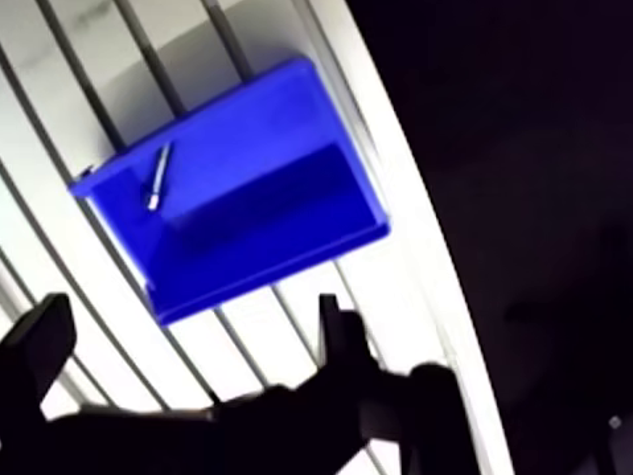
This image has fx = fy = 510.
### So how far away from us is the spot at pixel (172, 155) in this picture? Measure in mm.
321

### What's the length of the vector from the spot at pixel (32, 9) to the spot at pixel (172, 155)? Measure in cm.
14.5

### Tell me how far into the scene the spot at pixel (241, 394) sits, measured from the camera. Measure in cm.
41.3

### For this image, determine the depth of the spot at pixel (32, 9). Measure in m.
0.277

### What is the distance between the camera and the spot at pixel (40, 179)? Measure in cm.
33.0

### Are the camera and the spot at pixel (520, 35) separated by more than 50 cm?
Yep.

